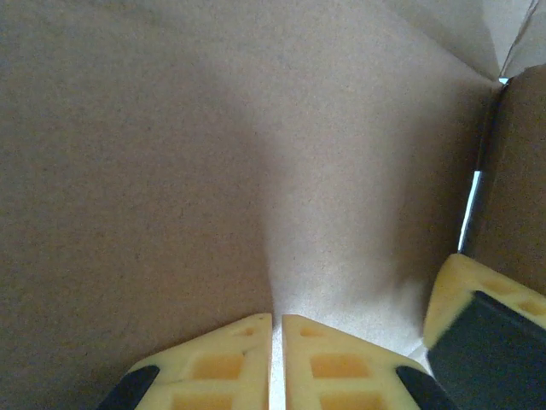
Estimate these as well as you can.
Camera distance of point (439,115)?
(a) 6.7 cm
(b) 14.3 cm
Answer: b
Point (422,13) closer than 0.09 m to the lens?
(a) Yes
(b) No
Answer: b
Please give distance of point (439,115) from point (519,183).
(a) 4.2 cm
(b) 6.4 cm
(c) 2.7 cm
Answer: a
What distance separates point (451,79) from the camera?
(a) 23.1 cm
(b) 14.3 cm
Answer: b
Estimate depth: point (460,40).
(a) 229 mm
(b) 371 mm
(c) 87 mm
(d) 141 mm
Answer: d
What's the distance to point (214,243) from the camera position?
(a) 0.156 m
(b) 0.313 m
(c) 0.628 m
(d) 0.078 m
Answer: d
